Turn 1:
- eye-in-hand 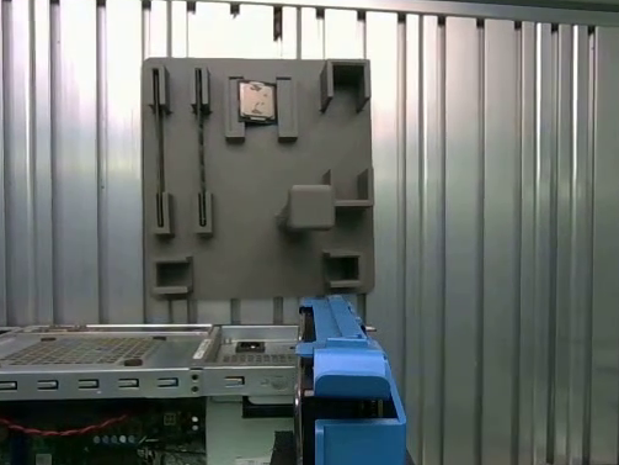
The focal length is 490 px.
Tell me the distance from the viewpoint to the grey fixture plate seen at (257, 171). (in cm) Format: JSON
{"value_cm": 45.1}
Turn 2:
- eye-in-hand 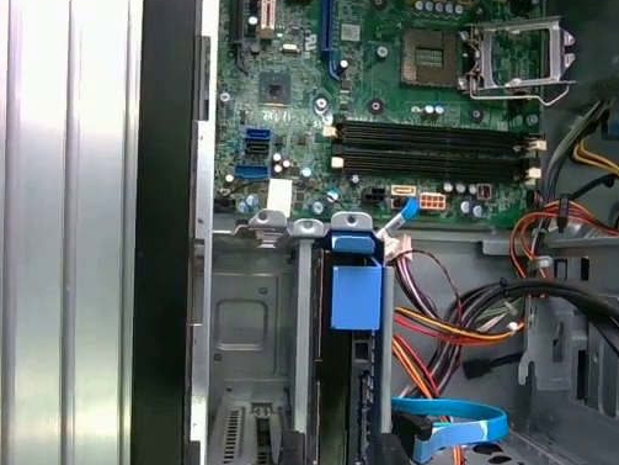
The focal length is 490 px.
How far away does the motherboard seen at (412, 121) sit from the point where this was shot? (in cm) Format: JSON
{"value_cm": 35.2}
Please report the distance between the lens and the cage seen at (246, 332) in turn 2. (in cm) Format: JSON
{"value_cm": 34.4}
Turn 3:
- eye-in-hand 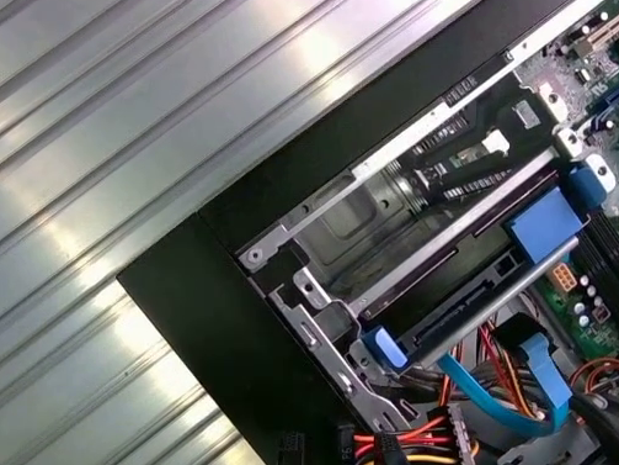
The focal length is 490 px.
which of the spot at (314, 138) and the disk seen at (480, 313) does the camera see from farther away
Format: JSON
{"value": "disk seen at (480, 313)"}
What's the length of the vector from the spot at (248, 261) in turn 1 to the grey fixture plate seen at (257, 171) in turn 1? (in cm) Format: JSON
{"value_cm": 8.2}
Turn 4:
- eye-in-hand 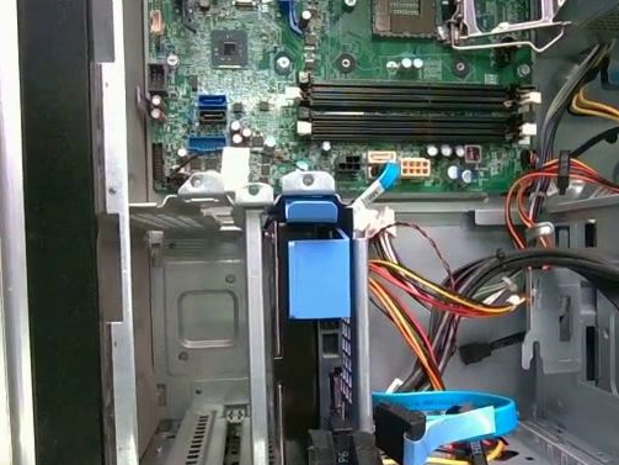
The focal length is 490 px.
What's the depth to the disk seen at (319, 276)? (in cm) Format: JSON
{"value_cm": 16.0}
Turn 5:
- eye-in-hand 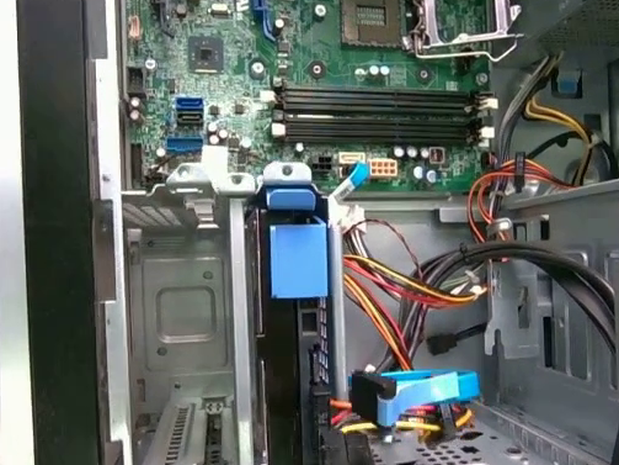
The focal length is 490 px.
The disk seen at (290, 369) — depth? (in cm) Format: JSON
{"value_cm": 17.6}
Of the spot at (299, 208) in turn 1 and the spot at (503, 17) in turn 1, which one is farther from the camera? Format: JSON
{"value": "spot at (503, 17) in turn 1"}
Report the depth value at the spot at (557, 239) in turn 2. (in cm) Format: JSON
{"value_cm": 32.8}
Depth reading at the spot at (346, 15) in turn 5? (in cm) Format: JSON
{"value_cm": 33.1}
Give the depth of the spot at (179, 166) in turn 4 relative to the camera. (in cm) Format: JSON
{"value_cm": 29.0}
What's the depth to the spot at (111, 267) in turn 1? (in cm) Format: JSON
{"value_cm": 44.1}
